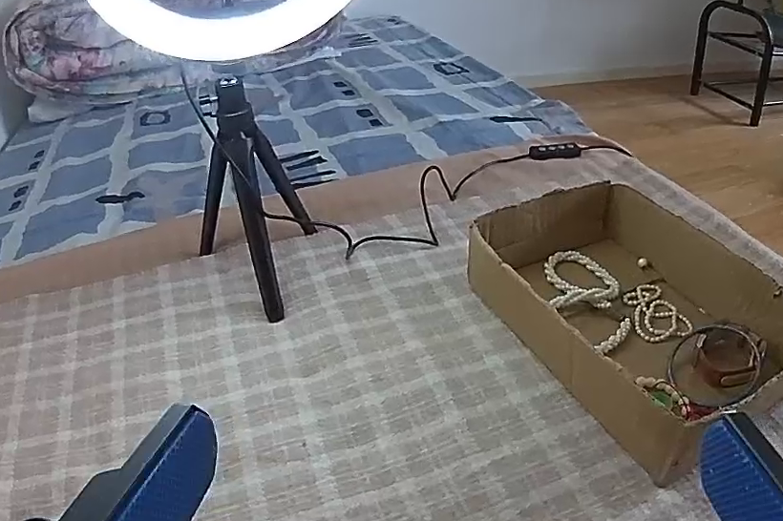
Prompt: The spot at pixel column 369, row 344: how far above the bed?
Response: 0 millimeters.

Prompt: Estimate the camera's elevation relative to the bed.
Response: 309 millimeters.

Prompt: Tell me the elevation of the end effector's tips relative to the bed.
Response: 210 millimeters.

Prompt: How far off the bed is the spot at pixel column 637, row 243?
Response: 24 millimeters.

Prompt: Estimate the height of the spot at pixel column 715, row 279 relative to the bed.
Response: 36 millimeters.

